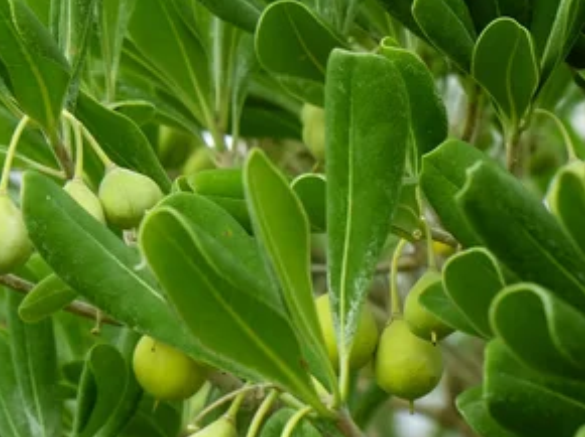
> How long does the green leaf at pixel (x=360, y=180) measure from end to end? No need to be exact. Don't use digits.
Six centimetres
> Quick one: depth of the green leaf at pixel (x=360, y=180)? No need to be exact. Don't use digits.
Thirty-nine centimetres
